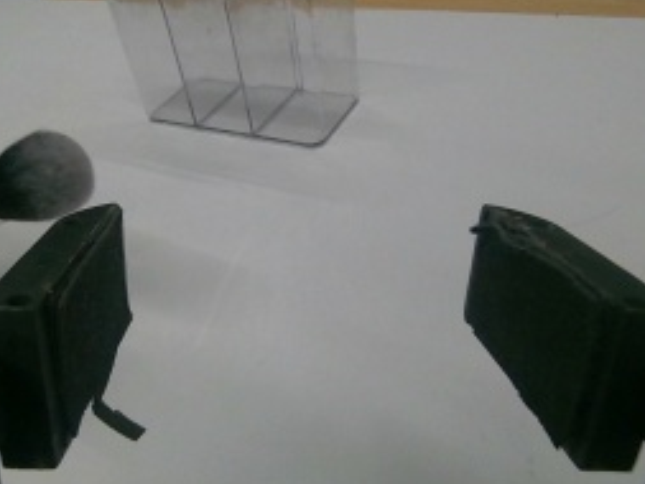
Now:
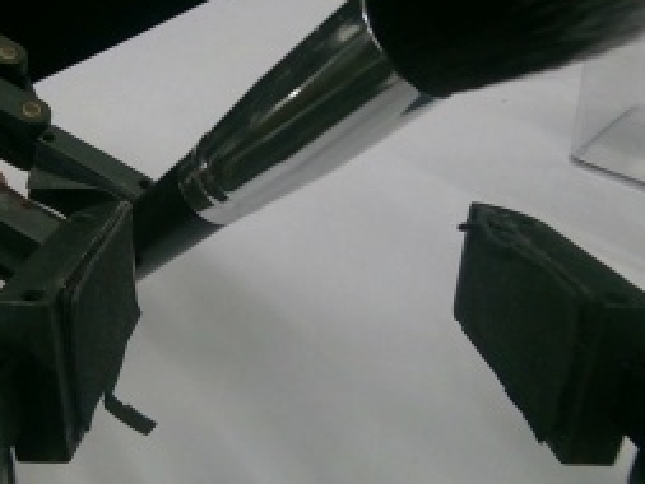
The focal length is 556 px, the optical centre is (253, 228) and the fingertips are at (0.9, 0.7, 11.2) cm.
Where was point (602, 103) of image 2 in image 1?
[159, 80]
